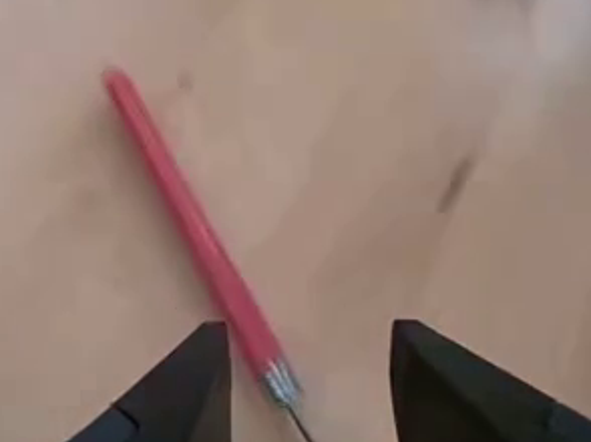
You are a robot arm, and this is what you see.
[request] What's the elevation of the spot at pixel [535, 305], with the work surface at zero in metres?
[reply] 0.000
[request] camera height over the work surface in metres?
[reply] 0.169
